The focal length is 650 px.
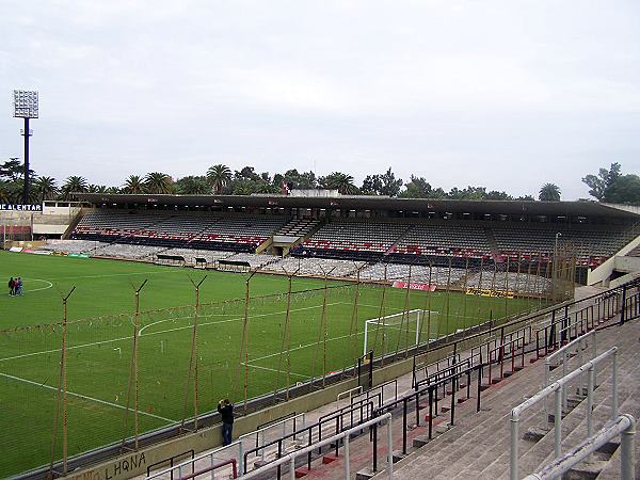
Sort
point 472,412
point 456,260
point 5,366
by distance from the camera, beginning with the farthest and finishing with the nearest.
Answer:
point 456,260 → point 5,366 → point 472,412

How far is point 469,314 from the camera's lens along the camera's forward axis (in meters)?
38.2

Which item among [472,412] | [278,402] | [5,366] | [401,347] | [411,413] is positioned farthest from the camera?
[401,347]

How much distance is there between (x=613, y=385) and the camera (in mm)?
7992

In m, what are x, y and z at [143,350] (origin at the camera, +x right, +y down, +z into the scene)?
(-7.44, 4.65, 27.45)

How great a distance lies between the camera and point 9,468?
48.4 ft

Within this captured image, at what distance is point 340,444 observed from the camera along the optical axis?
14414 mm

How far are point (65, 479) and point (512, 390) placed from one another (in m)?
9.74

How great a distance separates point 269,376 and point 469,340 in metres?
9.82

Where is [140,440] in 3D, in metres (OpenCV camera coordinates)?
(-4.46, 4.96, 16.16)

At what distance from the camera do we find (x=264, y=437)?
16.4 metres

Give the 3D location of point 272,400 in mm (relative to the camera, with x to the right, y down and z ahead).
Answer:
(-1436, 4856, 19703)

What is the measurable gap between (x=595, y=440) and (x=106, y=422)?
1665 cm

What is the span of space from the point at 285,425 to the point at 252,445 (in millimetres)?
975

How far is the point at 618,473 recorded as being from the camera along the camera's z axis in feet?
20.7

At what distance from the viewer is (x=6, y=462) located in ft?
49.4

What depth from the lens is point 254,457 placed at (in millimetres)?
15672

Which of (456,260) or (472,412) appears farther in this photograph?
(456,260)

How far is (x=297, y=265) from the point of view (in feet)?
219

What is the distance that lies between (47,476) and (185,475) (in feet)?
9.50

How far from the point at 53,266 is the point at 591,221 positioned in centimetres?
5328

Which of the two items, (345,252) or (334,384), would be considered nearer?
(334,384)
